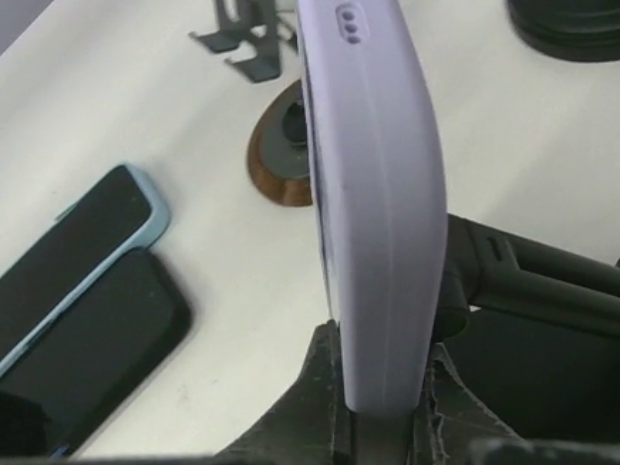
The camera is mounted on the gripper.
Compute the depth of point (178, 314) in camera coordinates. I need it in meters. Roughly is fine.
0.31 m
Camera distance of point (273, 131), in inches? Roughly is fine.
14 in
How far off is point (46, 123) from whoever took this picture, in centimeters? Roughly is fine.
52 cm
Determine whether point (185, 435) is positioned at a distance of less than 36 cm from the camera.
yes
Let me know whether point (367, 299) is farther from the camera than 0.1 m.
no
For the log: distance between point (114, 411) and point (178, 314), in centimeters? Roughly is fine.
6 cm
